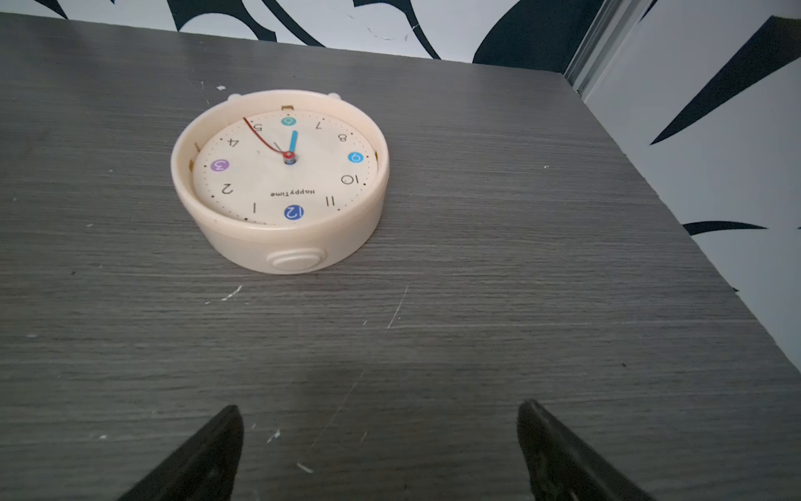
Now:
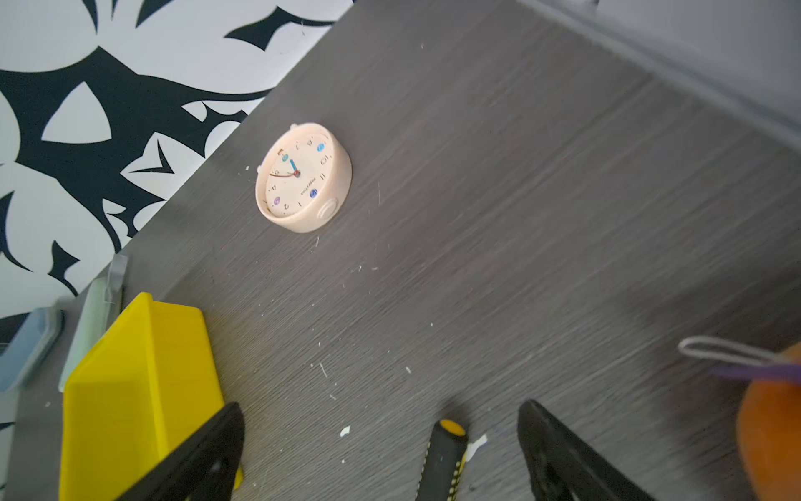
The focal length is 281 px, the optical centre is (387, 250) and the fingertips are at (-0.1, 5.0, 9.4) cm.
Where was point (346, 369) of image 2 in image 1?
out of view
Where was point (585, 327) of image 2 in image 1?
out of view
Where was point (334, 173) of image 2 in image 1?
[354, 216]
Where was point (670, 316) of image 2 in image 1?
out of view
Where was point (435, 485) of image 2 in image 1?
out of view
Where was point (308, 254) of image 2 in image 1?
[197, 302]
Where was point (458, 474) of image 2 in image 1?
out of view
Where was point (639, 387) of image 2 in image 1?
out of view
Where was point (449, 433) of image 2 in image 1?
out of view
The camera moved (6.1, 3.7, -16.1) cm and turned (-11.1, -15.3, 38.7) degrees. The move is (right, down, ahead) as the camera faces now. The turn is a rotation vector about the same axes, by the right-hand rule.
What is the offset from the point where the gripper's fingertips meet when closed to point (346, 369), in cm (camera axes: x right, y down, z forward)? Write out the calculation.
Same point in image 1: out of view, so can't triangulate
Depth ≈ 27.4 cm
Right of the camera ≈ -4.0 cm
Down from the camera ≈ 10.8 cm
Offset = (right, down, depth) - fingertips = (-4.0, 10.8, 27.4) - (-0.1, 5.0, 9.4) = (-3.9, 5.8, 18.0) cm
Between the fingers? no
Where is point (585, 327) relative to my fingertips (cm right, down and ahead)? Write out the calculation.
Same point in image 1: out of view, so can't triangulate
Depth ≈ 19.8 cm
Right of the camera ≈ 14.0 cm
Down from the camera ≈ 5.1 cm
Offset = (right, down, depth) - fingertips = (14.0, 5.1, 19.8) - (-0.1, 5.0, 9.4) = (14.1, 0.1, 10.4) cm
Between the fingers? no
